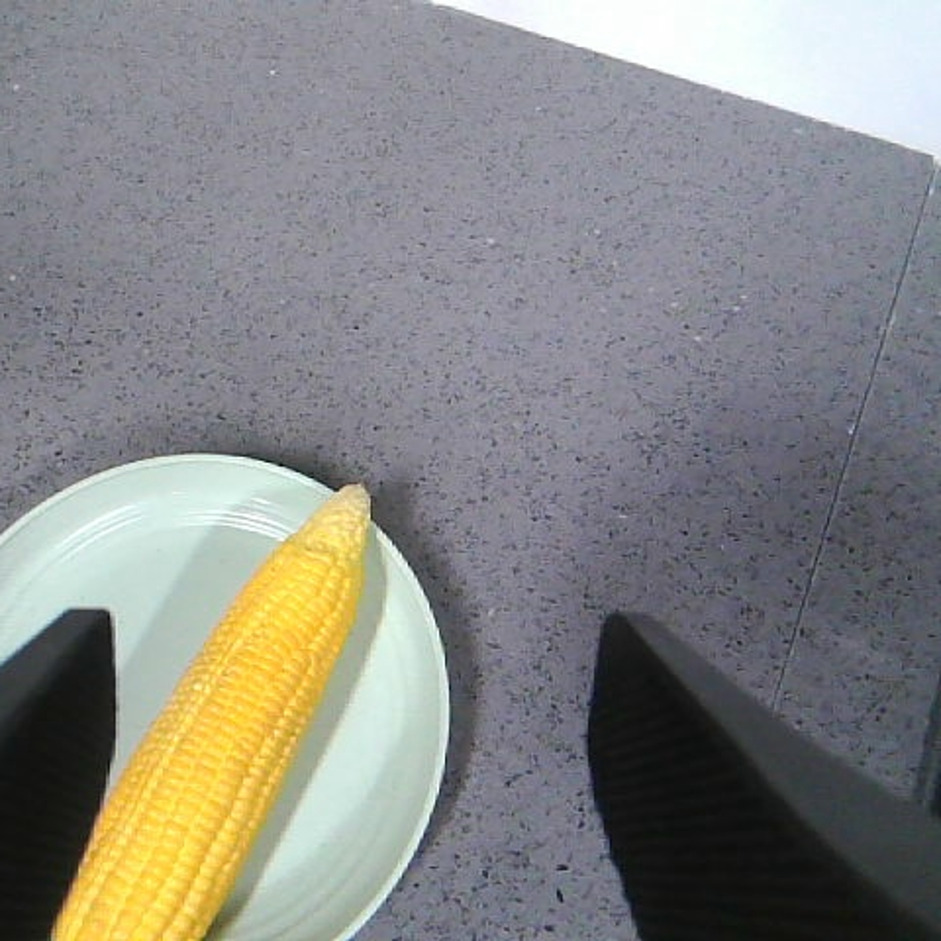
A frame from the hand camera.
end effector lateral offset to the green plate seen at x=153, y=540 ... 81 millimetres to the left.
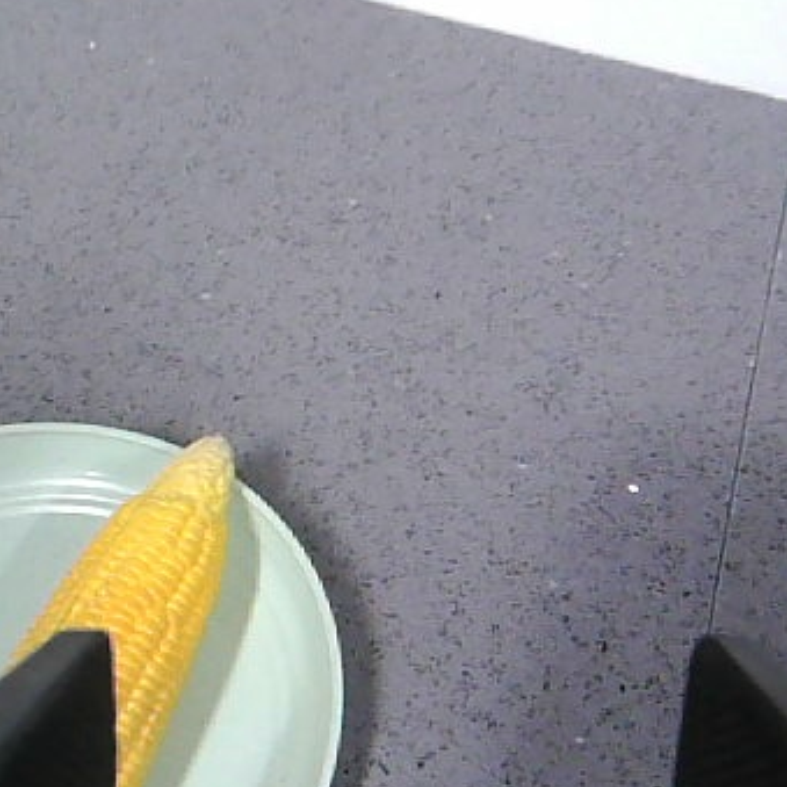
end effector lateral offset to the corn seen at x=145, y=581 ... 73 millimetres to the left.
